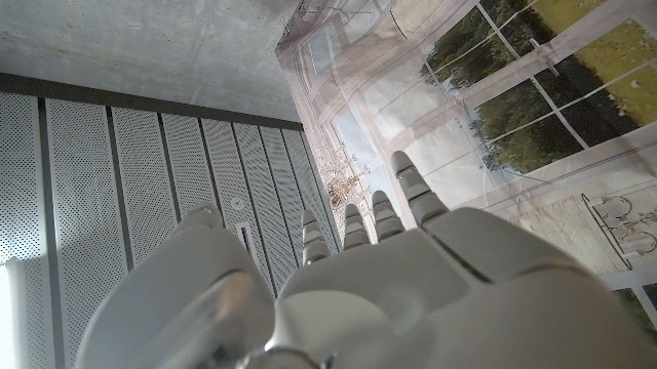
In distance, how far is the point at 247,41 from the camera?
112.5 cm

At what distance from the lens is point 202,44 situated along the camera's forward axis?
106.1cm

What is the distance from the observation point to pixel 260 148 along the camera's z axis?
1.584 meters

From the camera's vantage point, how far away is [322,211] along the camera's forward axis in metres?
1.720

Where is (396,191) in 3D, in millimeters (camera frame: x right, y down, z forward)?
(182, 2, 569)

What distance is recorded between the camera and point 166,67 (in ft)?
3.623

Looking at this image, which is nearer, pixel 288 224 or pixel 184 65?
pixel 184 65

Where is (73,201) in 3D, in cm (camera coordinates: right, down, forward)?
(-99.4, 4.0, 90.7)

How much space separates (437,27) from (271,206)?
1192mm

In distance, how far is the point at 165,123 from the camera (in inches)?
49.17

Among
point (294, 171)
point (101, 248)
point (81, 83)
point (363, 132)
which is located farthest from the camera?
point (294, 171)

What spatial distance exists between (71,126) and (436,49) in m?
1.432

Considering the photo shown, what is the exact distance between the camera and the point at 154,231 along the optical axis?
1035 millimetres

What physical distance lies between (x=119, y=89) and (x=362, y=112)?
1247 mm

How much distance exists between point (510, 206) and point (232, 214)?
4.019 feet

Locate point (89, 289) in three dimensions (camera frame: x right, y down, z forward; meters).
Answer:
(-0.866, 0.338, 0.846)

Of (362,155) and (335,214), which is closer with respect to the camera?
(362,155)

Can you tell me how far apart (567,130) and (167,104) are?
1.610 m

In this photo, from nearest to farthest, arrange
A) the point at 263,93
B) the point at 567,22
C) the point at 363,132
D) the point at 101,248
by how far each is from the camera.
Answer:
1. the point at 567,22
2. the point at 363,132
3. the point at 101,248
4. the point at 263,93

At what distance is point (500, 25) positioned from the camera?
0.457 meters

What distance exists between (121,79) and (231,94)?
1.680 ft

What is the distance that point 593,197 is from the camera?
354 millimetres

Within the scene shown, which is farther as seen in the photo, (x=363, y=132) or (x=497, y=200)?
(x=363, y=132)
